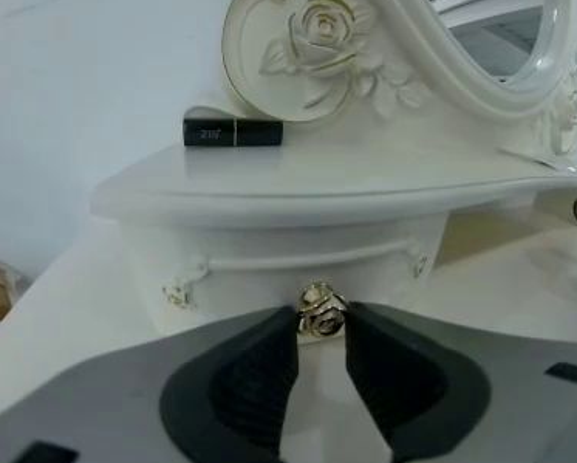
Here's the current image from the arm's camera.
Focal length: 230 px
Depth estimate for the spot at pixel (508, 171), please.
Looks like 5.6 in.
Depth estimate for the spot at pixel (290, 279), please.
Looks like 4.4 in.
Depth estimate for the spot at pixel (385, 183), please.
Looks like 3.8 in.
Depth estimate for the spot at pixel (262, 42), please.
Looks like 5.7 in.
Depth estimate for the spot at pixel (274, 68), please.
Looks like 6.2 in.
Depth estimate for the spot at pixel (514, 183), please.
Looks like 4.6 in.
